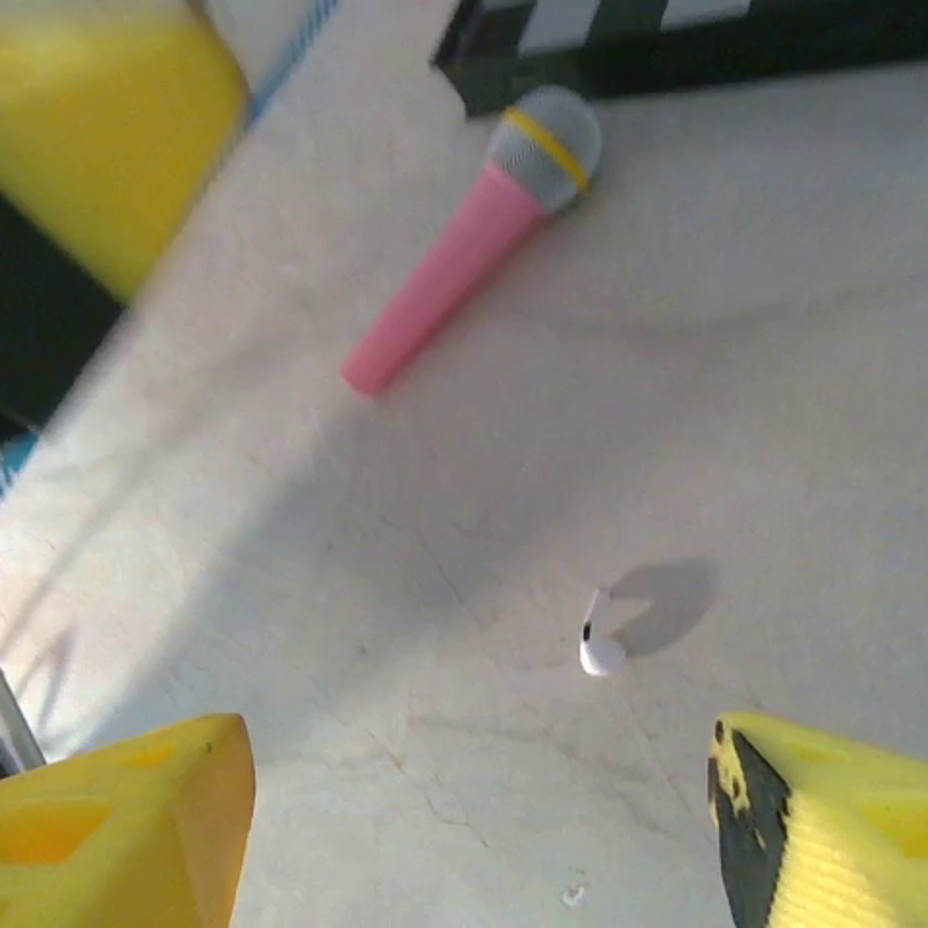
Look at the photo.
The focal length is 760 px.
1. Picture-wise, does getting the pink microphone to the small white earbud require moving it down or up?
Down.
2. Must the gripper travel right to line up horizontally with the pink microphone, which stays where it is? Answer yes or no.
Yes.
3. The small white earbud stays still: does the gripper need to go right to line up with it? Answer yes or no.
Yes.
